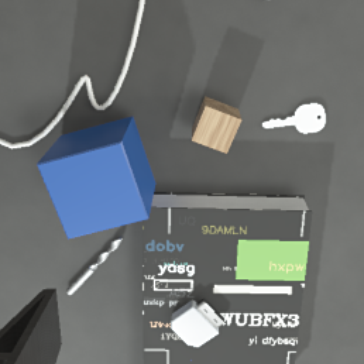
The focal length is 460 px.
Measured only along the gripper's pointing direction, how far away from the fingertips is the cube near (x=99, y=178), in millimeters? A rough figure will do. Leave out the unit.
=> 217
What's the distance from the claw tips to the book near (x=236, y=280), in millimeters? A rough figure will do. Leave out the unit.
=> 304
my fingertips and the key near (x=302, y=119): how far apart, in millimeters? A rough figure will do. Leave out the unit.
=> 287
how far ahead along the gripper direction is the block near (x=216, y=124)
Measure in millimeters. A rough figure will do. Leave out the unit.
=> 248
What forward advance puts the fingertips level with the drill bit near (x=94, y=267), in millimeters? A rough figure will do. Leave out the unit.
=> 279
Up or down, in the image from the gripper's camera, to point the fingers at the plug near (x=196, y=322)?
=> down
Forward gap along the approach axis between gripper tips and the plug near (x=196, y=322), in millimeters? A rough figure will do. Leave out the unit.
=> 244
